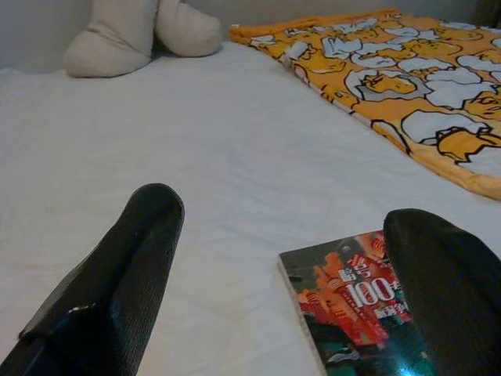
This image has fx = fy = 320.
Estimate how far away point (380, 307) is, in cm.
30.7
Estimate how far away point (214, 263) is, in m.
0.366
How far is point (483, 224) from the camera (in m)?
0.389
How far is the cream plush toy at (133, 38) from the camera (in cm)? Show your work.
Actual size ≈ 41.7 cm
Endpoints: (74, 38), (221, 38)
Apparent size = 221 - 74 = 147 px
Depth = focal length * actual size / apparent size = 320 * 41.7 / 147 = 90.8 cm
